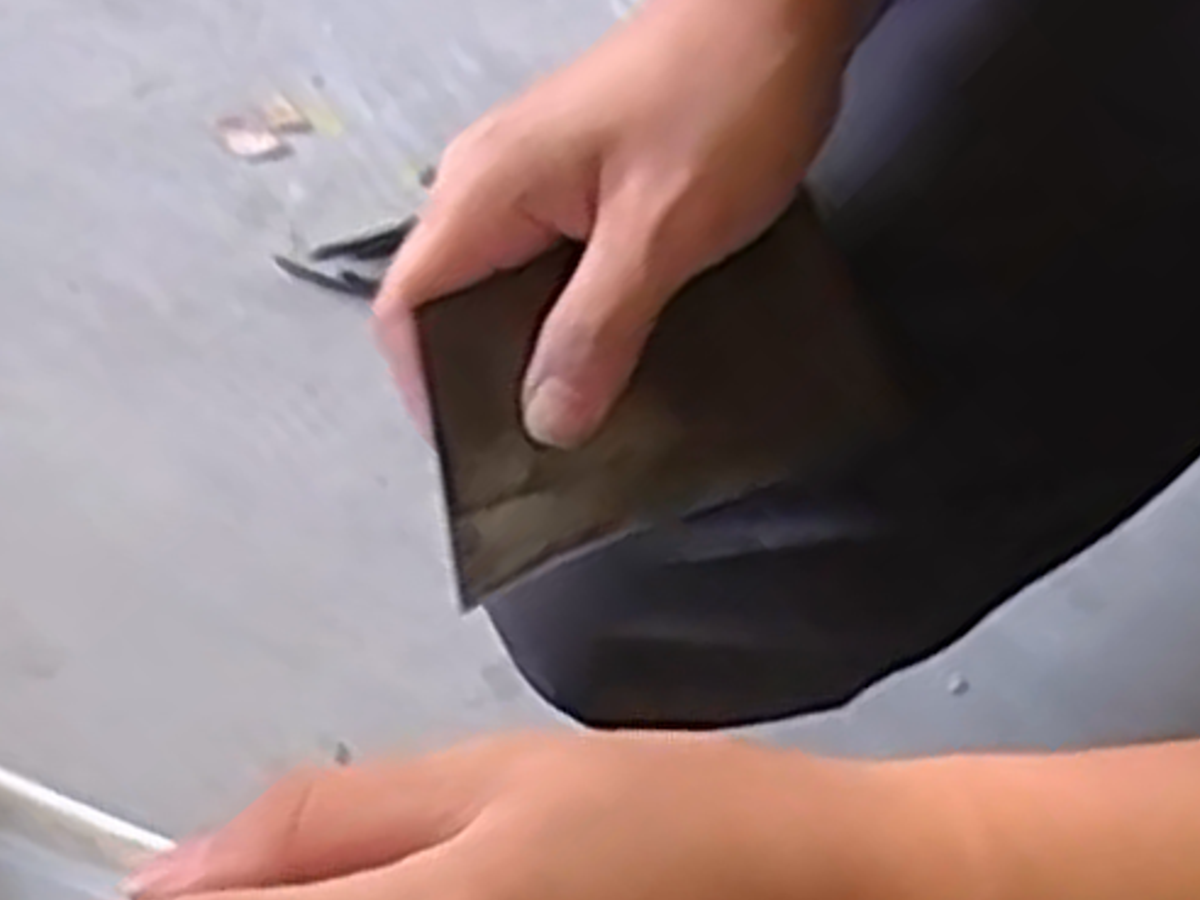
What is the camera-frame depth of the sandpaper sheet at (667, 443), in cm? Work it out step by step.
Opposite edges: (437, 459), (854, 291)
Actual size parallel to the image plane ≈ 11.2 cm
Size in pixels = √((854 - 437)² + (459 - 291)²) = 450 px
Focal length ≈ 1750 px
Distance from the camera = focal length × actual size / size in pixels = 1750 × 11.2 / 450 = 43.6 cm
